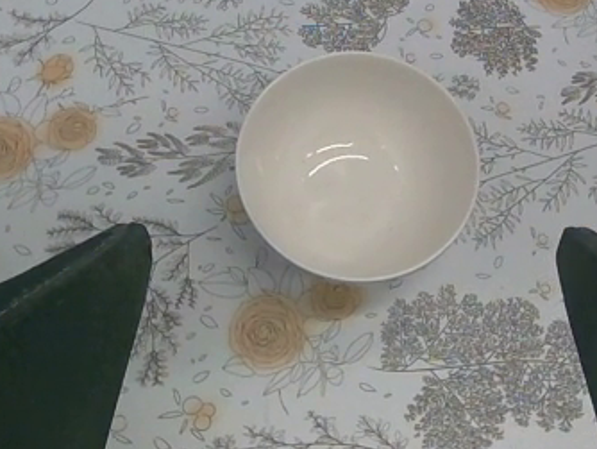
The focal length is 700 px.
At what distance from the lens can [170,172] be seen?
399 mm

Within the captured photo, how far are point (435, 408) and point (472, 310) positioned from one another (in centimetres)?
5.5

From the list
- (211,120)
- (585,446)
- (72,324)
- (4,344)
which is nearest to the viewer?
(4,344)

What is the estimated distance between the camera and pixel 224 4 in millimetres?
429

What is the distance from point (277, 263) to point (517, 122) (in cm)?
16.6

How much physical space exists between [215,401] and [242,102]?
6.53 inches

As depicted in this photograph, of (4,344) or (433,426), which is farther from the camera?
(433,426)

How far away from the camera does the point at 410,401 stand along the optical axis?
36.8cm

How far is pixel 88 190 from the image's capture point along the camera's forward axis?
1.298 ft

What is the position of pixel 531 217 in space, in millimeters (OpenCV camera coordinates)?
(134, -4, 395)

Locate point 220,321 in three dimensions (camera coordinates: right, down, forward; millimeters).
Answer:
(-40, 50, 378)

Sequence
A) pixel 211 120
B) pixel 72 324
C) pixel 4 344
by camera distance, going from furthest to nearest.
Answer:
pixel 211 120
pixel 72 324
pixel 4 344

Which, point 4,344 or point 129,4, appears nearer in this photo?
point 4,344

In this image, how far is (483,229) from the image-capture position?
0.392 meters

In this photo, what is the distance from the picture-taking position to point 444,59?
42.1cm

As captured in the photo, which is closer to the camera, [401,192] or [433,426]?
[433,426]

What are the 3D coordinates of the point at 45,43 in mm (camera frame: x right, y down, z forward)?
(-149, -107, 420)

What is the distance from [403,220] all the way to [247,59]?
0.441 feet

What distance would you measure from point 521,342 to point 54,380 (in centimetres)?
31.0

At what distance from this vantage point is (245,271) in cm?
38.5

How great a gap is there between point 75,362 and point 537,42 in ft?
1.260

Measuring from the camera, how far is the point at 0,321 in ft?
0.317

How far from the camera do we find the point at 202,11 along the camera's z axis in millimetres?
427
